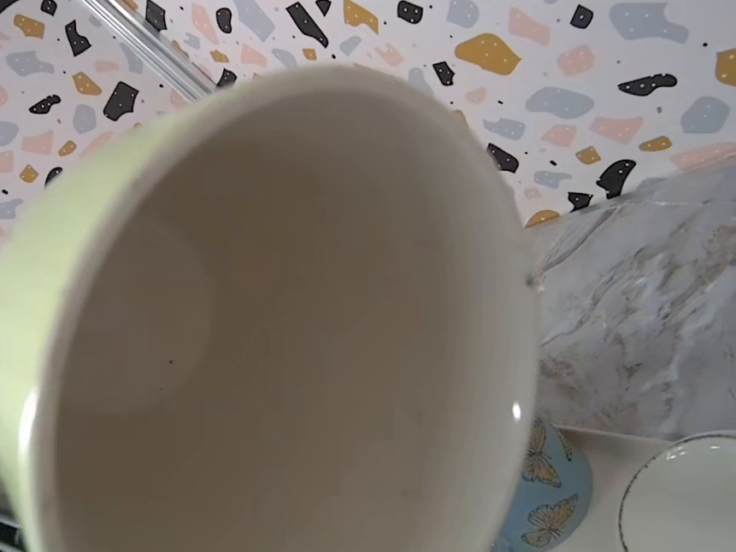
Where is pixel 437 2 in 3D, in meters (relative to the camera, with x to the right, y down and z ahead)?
(0.058, -0.238, 0.583)

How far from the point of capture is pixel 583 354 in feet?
1.673

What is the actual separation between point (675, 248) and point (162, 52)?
26.58 inches

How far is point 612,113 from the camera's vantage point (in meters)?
0.589

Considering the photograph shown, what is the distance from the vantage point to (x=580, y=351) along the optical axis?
0.514m

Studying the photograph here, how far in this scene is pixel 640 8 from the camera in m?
0.509

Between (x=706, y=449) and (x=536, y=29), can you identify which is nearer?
(x=706, y=449)

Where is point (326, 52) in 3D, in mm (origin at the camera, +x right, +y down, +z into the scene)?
(-56, -241, 693)

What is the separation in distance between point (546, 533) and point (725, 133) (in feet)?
1.185

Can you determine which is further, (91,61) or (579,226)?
(91,61)

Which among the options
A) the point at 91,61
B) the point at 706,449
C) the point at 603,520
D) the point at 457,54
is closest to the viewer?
the point at 706,449

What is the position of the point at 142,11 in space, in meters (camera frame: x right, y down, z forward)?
(-0.320, -0.342, 0.787)

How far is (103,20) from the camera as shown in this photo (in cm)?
79.1

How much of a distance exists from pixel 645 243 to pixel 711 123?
0.357 ft

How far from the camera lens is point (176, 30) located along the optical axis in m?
0.783

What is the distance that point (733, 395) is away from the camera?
388 mm

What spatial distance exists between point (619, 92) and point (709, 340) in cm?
23.9

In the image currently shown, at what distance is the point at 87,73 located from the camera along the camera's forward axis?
77.9 cm

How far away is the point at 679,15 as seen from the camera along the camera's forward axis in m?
0.501

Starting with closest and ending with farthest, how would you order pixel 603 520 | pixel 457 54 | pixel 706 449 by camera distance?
pixel 706 449 < pixel 603 520 < pixel 457 54

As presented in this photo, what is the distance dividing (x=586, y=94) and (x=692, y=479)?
1.299 ft

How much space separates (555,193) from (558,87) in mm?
132

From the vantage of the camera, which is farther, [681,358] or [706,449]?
[681,358]
